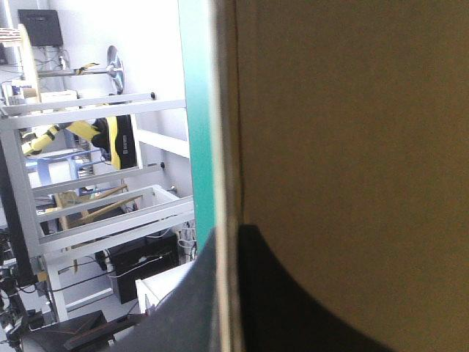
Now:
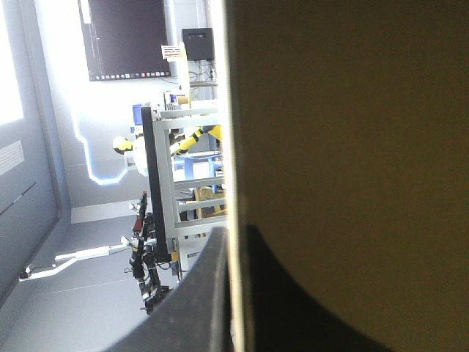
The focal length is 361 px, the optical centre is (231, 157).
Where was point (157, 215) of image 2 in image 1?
[14, 230]
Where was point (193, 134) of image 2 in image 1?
[48, 132]
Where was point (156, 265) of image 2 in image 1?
[18, 290]
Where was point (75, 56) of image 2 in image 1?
out of view
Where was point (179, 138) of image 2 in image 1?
[28, 138]
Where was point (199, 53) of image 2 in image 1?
[42, 37]
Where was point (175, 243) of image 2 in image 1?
[42, 261]
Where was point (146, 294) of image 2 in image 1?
[8, 326]
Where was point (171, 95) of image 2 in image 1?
[13, 87]
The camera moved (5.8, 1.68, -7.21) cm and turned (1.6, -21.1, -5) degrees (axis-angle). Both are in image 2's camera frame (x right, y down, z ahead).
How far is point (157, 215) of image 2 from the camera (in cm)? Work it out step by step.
In image 1: (14, 230)
Lens distortion: small
Corrected for the turn = (14, 230) rotated by (-1.6, 21.1, 5) degrees = (162, 219)
Disparity in x = 162 − 157 = 5 px, too small to triangulate
Depth by eye ≈ 213.7 cm
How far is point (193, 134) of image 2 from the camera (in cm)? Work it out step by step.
In image 1: (48, 132)
Lens distortion: small
Corrected for the turn = (48, 132) rotated by (-1.6, 21.1, 5) degrees = (197, 136)
Disparity in x = 197 − 193 = 4 px, too small to triangulate
Depth by eye ≈ 482.2 cm
